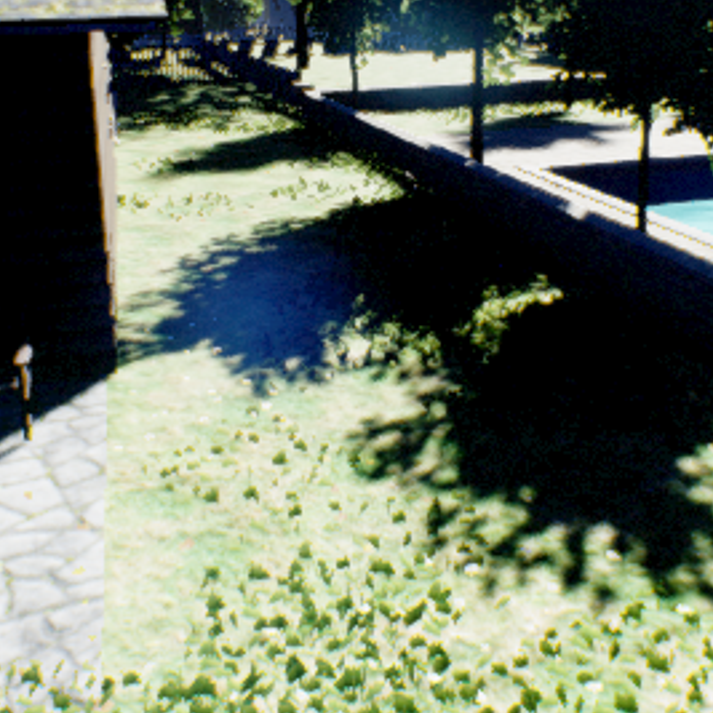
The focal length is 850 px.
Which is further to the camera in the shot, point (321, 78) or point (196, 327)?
point (321, 78)

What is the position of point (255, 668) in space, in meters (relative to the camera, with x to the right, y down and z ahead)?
(-0.55, 1.58, 5.04)

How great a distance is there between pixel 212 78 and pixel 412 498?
3707 centimetres

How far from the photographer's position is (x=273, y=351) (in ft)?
29.8

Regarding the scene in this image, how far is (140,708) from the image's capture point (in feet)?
16.1

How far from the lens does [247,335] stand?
9.51m

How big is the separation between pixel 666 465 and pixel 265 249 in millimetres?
7124

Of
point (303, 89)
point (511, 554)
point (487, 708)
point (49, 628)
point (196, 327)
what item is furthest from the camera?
point (303, 89)

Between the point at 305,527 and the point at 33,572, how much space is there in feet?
5.84

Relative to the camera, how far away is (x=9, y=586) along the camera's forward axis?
19.0ft

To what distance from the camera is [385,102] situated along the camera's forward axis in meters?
26.4

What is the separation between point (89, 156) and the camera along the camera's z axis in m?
7.77

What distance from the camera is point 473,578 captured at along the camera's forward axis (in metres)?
5.79

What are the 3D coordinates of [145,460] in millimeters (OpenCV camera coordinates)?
(-1689, 751, 7154)

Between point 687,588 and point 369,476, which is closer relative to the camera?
point 687,588

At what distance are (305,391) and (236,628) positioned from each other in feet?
10.1

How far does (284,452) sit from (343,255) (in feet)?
17.9

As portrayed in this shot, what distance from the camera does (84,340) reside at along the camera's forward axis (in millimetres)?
8460

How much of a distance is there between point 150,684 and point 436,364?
4.43m

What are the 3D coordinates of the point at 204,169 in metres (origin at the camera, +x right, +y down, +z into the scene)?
(-3.36, -4.17, 18.32)

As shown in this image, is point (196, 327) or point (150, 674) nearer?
point (150, 674)

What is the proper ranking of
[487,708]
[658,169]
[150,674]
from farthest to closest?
[658,169] > [150,674] > [487,708]

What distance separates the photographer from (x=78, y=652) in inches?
208
